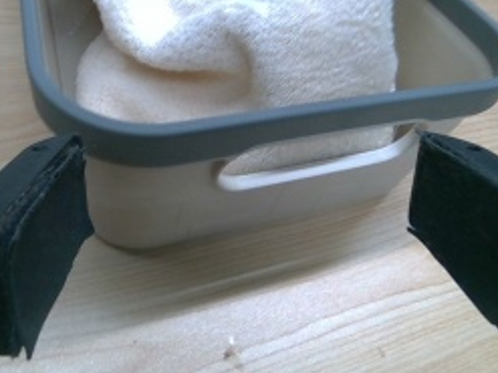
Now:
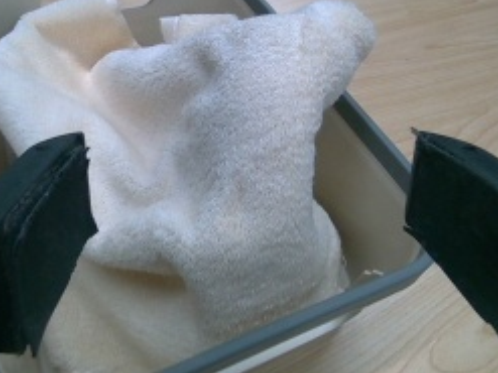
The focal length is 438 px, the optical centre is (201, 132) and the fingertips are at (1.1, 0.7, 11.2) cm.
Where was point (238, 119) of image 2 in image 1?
out of view
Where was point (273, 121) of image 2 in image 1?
out of view
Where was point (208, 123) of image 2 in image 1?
out of view
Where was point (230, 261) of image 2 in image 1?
[306, 32]
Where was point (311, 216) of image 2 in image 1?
[391, 4]
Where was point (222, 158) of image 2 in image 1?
out of view
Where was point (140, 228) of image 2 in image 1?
[206, 14]
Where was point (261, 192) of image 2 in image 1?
out of view
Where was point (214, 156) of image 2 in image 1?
out of view
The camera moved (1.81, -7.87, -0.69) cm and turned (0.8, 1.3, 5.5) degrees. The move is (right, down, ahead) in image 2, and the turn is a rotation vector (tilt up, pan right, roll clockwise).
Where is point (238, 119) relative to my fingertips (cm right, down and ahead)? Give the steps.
Match in image 1: out of view, so can't triangulate
Depth by eye ~ 16.2 cm
Right of the camera = (x - centre x) * depth / focal length = (238 - 201) * 16.2 / 438 = 1.4 cm
Down from the camera = (y - centre y) * depth / focal length = (119 - 132) * 16.2 / 438 = -0.5 cm
From the fingertips = (right, down, depth) - fingertips = (1.4, -0.5, 16.2) - (1.1, 0.7, 11.2) = (0.3, -1.2, 5.0) cm
If I closed now, would that point be between the fingertips? no
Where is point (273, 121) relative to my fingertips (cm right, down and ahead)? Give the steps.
Match in image 1: out of view, so can't triangulate
Depth by eye ~ 15.7 cm
Right of the camera = (x - centre x) * depth / focal length = (273 - 201) * 15.7 / 438 = 2.6 cm
Down from the camera = (y - centre y) * depth / focal length = (121 - 132) * 15.7 / 438 = -0.4 cm
From the fingertips = (right, down, depth) - fingertips = (2.6, -0.4, 15.7) - (1.1, 0.7, 11.2) = (1.5, -1.1, 4.5) cm
If I closed now, would that point be between the fingertips? no
